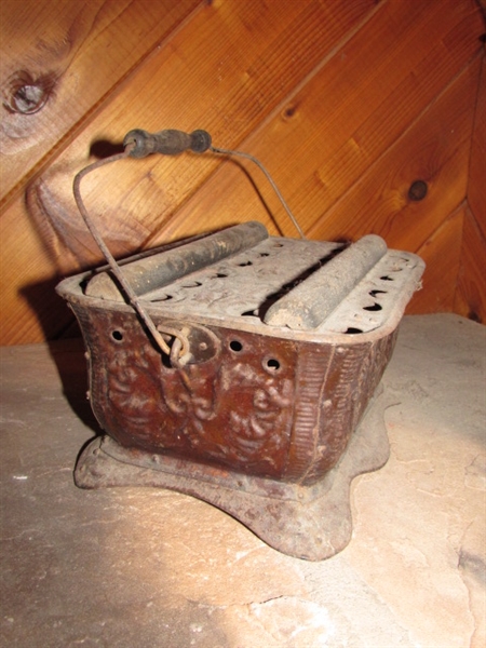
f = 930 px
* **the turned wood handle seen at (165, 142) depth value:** 69 cm
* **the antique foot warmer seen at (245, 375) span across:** 21 cm
